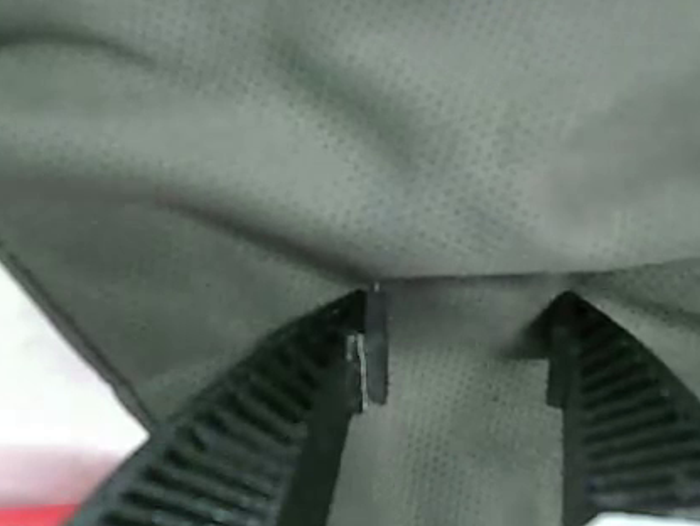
What's the range from the camera to point (490,220) in cm? Just the number.
Answer:
11.6
Between point (638,113) and point (118,238), what's the distance in cm? Just the number.
Answer:
8.5
What's the camera depth reading for point (405,292) in cm? Just the number.
Answer:
13.1
Distance, point (528,418) to point (405,292) in cm? Just the number.
Answer:
3.4
Estimate the distance from the camera to point (528,418). Give it in cm. Just the number.
Answer:
14.0
Compute the depth of point (118,238) in camera coordinates. Give it in cm. Just the number.
Answer:
12.6
what is distance between point (599,117) and point (581,78)
Give it in cm. Just the number.
Answer:
0.7
